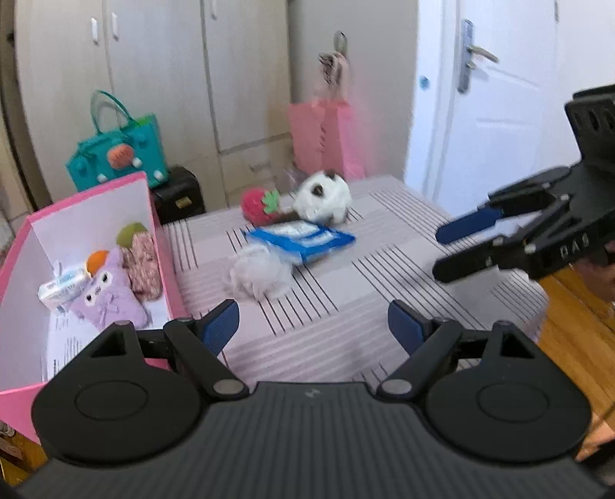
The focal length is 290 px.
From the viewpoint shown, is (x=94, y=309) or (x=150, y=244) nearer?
(x=94, y=309)

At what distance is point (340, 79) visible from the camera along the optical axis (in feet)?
2.636

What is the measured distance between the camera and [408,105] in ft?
2.119

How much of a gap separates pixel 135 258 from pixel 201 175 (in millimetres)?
858

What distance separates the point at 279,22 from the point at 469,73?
754 mm

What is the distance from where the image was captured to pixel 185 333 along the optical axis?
0.087 meters

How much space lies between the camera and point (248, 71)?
3.172 ft

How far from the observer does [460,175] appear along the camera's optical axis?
0.848 m

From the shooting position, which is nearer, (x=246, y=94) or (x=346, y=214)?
(x=346, y=214)

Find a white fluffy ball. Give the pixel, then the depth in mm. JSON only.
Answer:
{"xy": [258, 271], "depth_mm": 284}

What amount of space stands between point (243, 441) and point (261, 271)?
24.7 centimetres

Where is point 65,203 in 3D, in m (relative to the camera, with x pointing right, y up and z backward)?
(-0.335, 0.046, -0.283)

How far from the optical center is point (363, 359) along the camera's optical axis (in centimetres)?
24.9

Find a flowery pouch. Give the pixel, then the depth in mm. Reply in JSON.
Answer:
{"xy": [143, 265], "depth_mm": 293}

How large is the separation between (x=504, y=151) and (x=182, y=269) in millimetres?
1136

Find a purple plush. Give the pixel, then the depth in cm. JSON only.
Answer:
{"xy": [105, 297], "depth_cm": 24.7}

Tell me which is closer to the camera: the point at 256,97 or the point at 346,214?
the point at 346,214

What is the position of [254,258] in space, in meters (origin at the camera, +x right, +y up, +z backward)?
(-0.057, -0.022, -0.288)

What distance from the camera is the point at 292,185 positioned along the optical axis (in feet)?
4.069

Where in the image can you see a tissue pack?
(62, 288)

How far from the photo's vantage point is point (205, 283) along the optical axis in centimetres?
32.9
